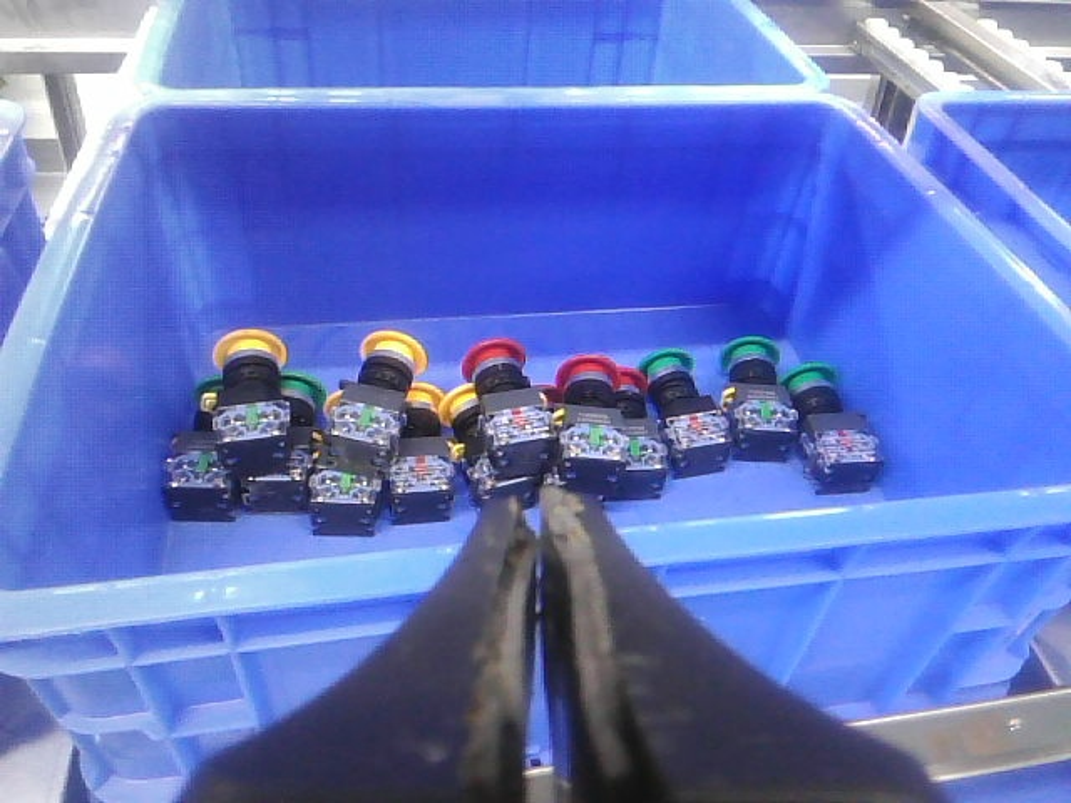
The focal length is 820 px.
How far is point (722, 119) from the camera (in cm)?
50.6
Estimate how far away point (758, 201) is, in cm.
55.3
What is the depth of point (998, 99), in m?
0.535
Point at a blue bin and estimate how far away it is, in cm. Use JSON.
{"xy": [206, 42], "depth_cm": 62.3}
